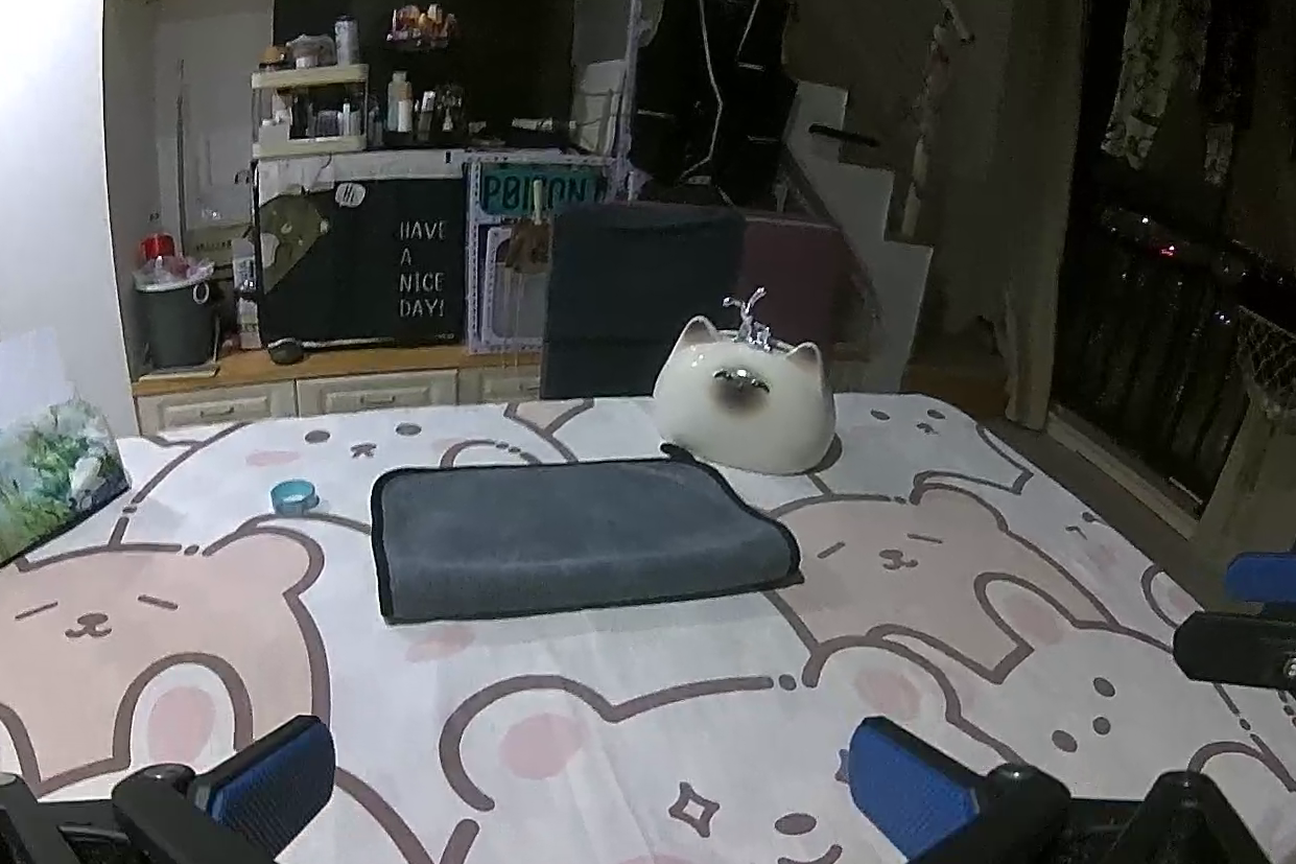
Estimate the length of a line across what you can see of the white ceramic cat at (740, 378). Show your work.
Real size: about 16.9 cm
Edges: (675, 345), (833, 426)
Size in pixels = sqrt((833 - 675)^2 + (426 - 345)^2) = 178 px
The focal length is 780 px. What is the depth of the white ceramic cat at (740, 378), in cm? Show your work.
Depth = focal length * real size / size in pixels = 780 * 16.9 / 178 = 74.1 cm
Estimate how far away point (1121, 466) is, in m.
2.520
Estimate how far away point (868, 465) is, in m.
0.754
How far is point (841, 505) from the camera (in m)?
0.680
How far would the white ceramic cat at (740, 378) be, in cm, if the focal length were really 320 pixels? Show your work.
Depth = focal length * real size / size in pixels = 320 * 16.9 / 178 = 30.4 cm
